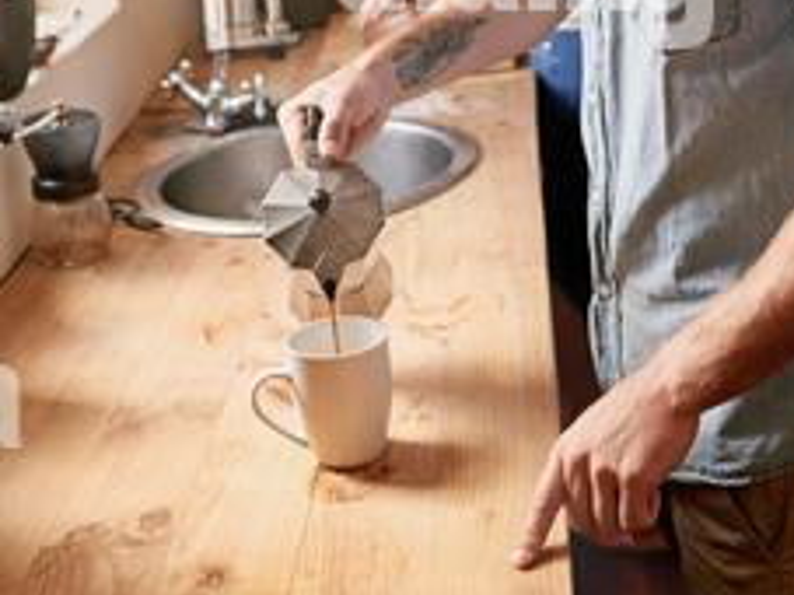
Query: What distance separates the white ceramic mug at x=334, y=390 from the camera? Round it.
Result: ~5 feet
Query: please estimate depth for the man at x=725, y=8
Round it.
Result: ~5 feet
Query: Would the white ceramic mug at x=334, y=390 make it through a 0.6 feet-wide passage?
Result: yes
